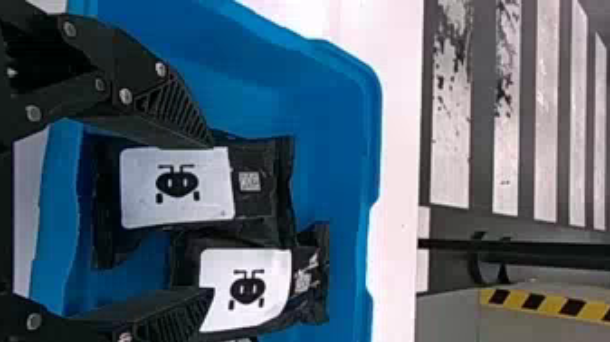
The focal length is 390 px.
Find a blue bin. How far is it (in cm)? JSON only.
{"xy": [276, 84], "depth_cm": 34.5}
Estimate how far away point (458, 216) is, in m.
2.118
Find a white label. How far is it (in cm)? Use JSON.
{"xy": [174, 180], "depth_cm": 24.6}
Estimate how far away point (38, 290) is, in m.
0.187
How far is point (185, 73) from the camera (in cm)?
30.0
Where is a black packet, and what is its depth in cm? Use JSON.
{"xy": [261, 156], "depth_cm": 27.8}
